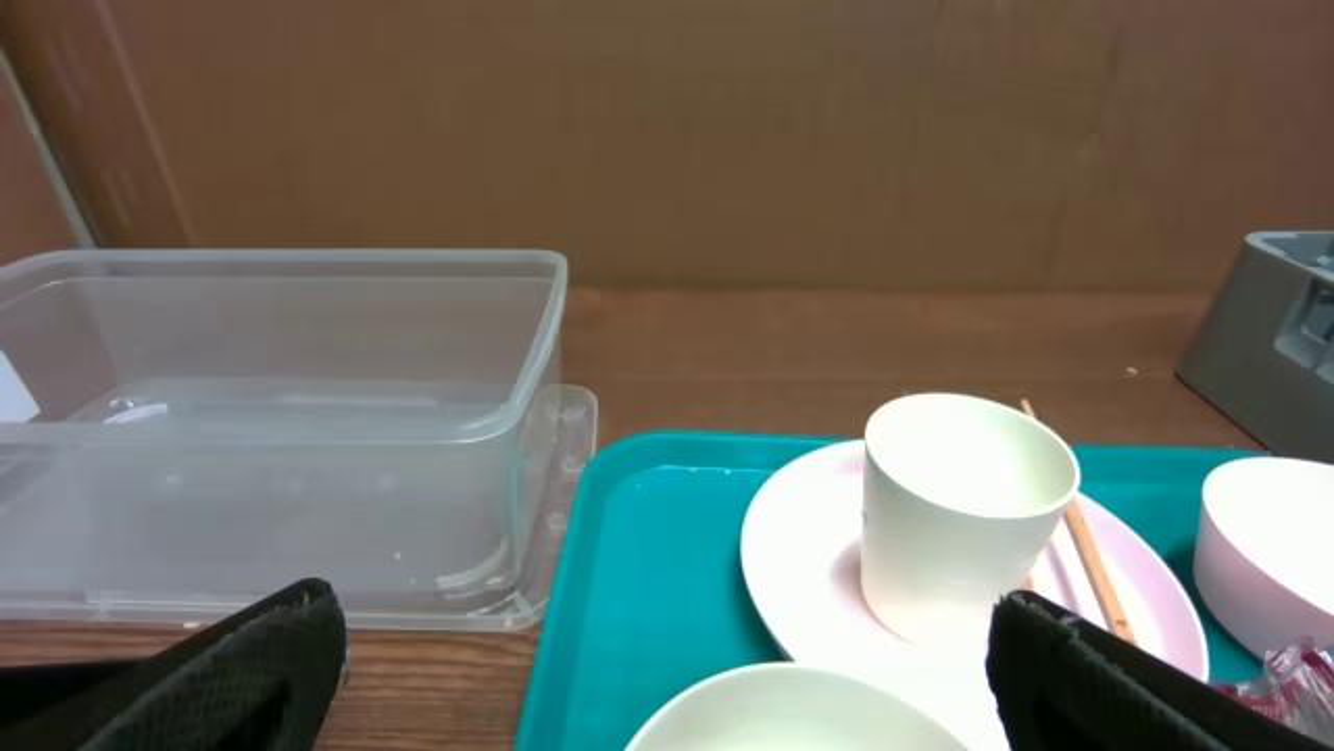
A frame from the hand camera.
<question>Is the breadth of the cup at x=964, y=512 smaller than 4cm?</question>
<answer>No.</answer>
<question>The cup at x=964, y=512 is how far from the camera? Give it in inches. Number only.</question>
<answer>8.9</answer>
